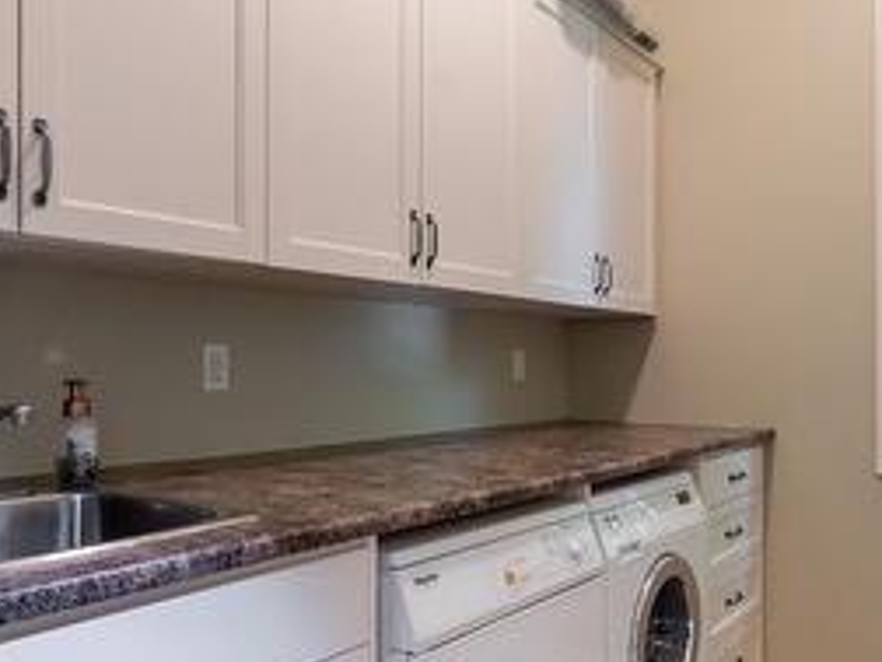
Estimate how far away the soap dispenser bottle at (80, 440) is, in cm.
146.6
